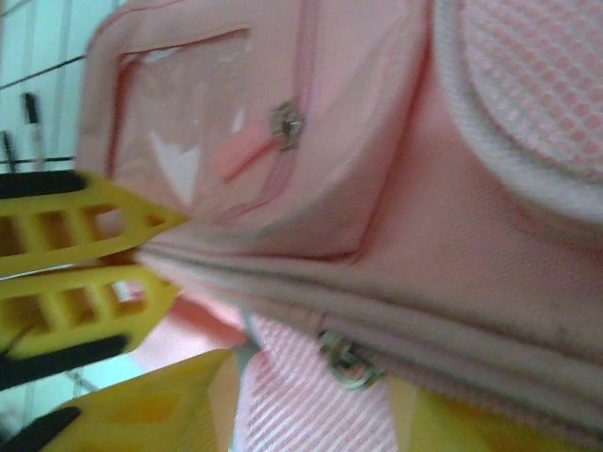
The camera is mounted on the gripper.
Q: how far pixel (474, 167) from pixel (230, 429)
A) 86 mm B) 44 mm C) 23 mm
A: A
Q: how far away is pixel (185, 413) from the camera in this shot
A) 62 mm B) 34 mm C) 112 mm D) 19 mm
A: A
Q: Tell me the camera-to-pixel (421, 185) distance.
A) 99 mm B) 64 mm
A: A
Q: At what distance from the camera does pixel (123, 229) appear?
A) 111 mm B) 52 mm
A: A
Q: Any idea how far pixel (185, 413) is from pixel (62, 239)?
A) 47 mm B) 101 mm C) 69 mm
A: C
